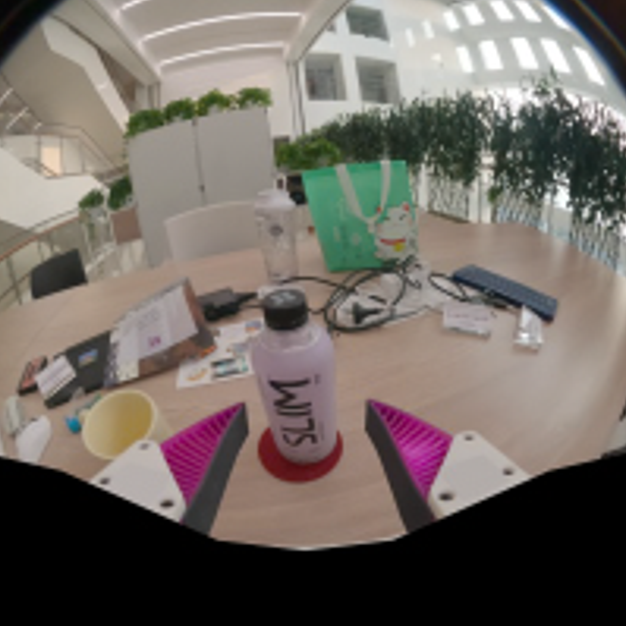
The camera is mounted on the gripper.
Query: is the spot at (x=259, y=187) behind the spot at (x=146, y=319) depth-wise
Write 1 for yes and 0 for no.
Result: 1
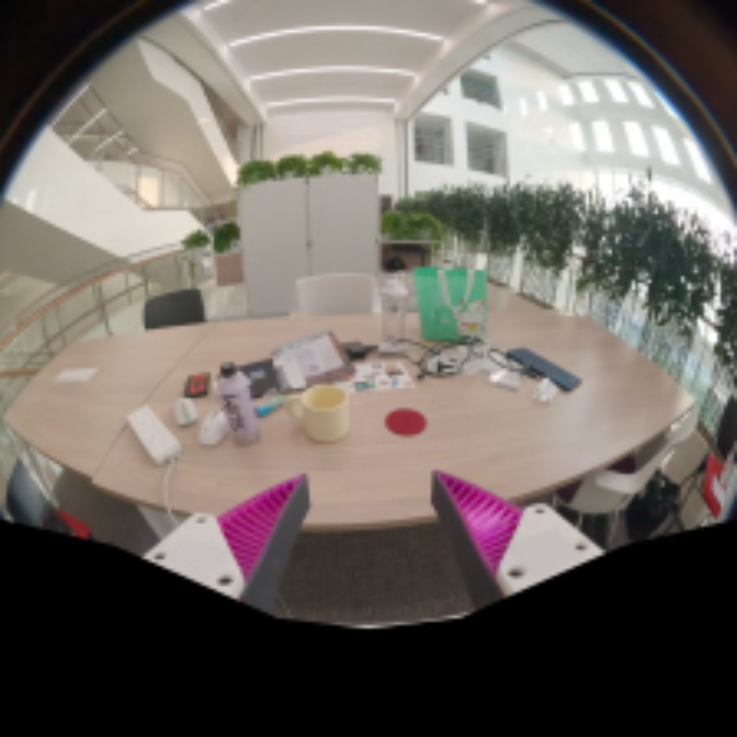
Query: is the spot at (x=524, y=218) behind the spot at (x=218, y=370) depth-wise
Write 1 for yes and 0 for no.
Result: 1
